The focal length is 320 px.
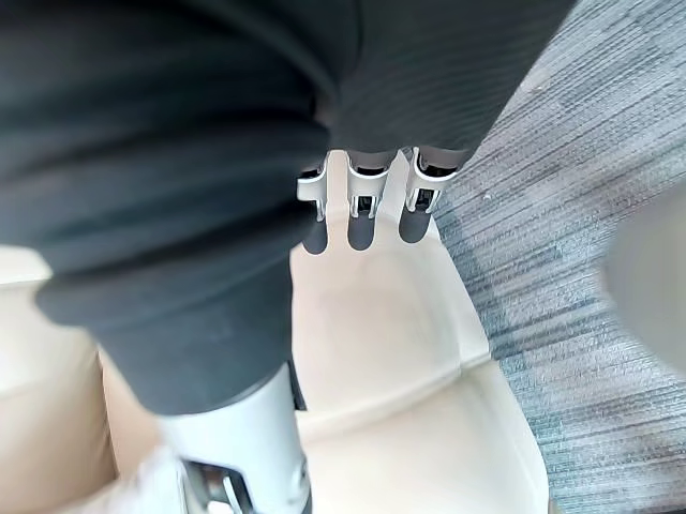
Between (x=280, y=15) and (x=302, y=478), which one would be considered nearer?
(x=280, y=15)

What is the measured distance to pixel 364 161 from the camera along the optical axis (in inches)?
5.20

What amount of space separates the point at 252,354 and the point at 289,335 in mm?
10

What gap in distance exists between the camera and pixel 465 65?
68 mm

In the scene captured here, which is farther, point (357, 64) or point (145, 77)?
point (357, 64)

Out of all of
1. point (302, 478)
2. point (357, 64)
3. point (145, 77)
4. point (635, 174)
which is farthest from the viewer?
point (635, 174)

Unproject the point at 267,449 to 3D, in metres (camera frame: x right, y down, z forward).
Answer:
(-0.016, 0.041, 0.075)

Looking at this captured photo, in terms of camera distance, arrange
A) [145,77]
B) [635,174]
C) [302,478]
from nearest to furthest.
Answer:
[145,77] → [302,478] → [635,174]

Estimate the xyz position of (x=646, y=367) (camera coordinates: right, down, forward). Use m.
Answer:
(0.432, 0.133, 0.445)

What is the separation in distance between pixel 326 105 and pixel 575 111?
0.605m

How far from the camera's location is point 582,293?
19.20 inches

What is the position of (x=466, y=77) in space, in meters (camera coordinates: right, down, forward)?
(0.029, -0.043, 0.072)

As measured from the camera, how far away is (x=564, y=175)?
1.649ft

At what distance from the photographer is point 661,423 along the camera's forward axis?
438mm

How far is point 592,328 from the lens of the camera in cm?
48.1

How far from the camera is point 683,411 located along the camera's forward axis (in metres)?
0.424

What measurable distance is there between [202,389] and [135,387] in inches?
0.55

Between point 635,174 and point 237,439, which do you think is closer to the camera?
point 237,439

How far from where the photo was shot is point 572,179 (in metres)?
0.496

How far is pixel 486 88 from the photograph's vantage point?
76 mm

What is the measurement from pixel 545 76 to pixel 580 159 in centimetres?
15.1

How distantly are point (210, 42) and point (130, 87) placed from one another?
0.012 m

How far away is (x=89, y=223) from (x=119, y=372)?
0.110 ft
